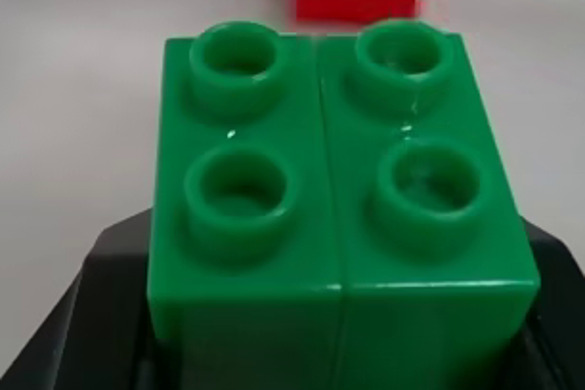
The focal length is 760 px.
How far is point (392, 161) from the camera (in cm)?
6.8
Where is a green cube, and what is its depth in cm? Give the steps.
Pixel: (245, 272)
Endpoints: (153, 211), (331, 211)
Span in pixels = 331 - 153 = 178 px
Actual span ≈ 1.6 cm
Distance = focal length × actual span / span in pixels = 760 × 1.6 / 178 = 6.8 cm
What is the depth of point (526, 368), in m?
0.065
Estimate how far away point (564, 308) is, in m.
0.068
